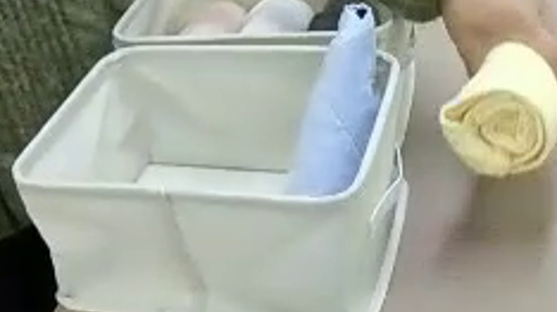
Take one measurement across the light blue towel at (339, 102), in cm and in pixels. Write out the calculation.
Real span ≈ 5.3 cm
Edges: (312, 95), (376, 113)
Apparent span = sqrt((376 - 312)^2 + (113 - 95)^2) = 66 px
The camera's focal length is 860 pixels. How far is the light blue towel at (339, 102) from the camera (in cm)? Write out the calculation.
Distance = focal length * real span / apparent span = 860 * 5.3 / 66 = 69.1 cm
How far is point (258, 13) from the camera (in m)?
0.97
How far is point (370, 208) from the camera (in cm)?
63.5
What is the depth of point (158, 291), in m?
0.69
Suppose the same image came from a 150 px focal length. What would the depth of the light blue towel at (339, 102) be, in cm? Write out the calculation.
Distance = focal length * real span / apparent span = 150 * 5.3 / 66 = 12.0 cm
